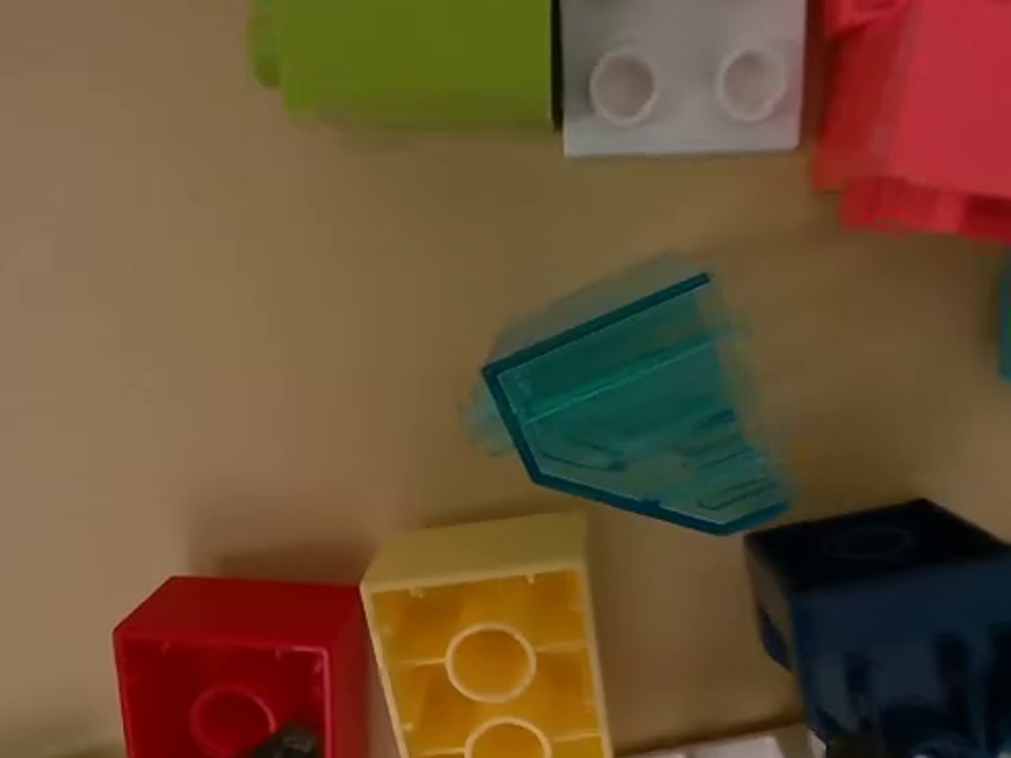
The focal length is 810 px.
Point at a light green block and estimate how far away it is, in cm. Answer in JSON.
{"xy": [370, 50], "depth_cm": 8.5}
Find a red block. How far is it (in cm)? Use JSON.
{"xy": [225, 660], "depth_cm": 12.3}
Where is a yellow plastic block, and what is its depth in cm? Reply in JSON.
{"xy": [479, 609], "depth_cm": 12.1}
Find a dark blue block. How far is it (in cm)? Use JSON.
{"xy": [896, 609], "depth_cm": 10.9}
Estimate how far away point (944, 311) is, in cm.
12.6
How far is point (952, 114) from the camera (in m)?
0.088
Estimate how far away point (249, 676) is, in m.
0.124
